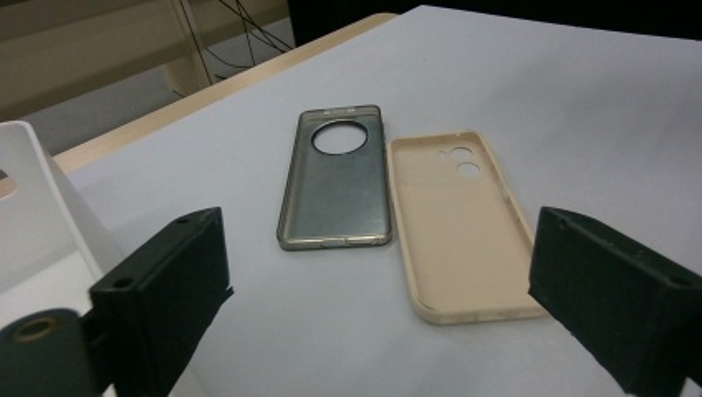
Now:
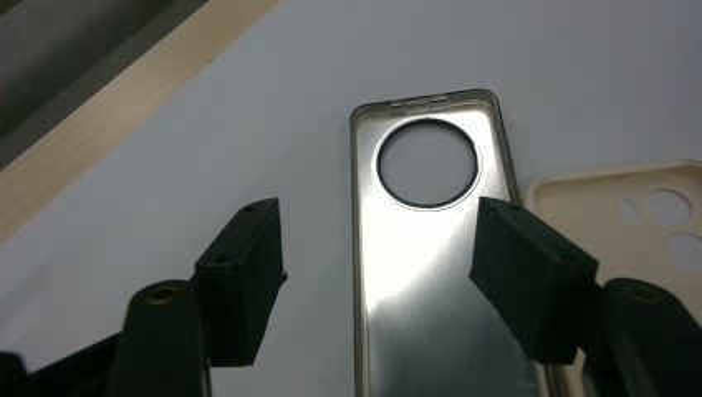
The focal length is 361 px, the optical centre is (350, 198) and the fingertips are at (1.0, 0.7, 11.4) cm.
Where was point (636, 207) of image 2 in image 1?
[447, 154]
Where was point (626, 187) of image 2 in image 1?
[442, 146]
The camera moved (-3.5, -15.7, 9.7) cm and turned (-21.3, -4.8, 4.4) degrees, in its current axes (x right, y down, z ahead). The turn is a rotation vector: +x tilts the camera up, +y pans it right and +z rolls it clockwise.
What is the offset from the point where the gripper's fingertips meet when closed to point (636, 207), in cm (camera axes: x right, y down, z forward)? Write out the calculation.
Same point in image 1: (447, 154)
Lens distortion: small
Without the rotation = (447, 154) rotated by (21.3, 4.8, -4.4) degrees = (486, -10)
Parallax in y = -10 - 207 = -217 px
Pixels from centre = -10 - 198 = -208 px
Depth = (focal length * move down - pixels from centre * move ahead) / parallax = (361 * (-15.7) - (-208) * 9.7) / (-217) = (-5667.7 - (-2017.6)) / (-217) = -3650.1 / (-217) = 16.8 cm
Right of the camera: about 13.5 cm
Down from the camera: about 0.4 cm
From the fingertips = (right, down, depth) - fingertips = (13.5, 0.4, 16.8) - (1.0, 0.7, 11.4) = (12.5, -0.3, 5.4) cm
Between the fingers? no
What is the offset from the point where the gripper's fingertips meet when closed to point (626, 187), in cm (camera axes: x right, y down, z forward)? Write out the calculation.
Same point in image 1: (442, 146)
Lens distortion: small
Without the rotation = (442, 146) rotated by (21.3, 4.8, -4.4) degrees = (480, -20)
Parallax in y = -20 - 187 = -207 px
Pixels from centre = -20 - 198 = -218 px
Depth = (focal length * move down - pixels from centre * move ahead) / parallax = (361 * (-15.7) - (-218) * 9.7) / (-207) = (-5667.7 - (-2114.6)) / (-207) = -3553.1 / (-207) = 17.2 cm
Right of the camera: about 13.3 cm
Down from the camera: about -0.5 cm
From the fingertips = (right, down, depth) - fingertips = (13.3, -0.5, 17.2) - (1.0, 0.7, 11.4) = (12.3, -1.2, 5.8) cm
Between the fingers? no
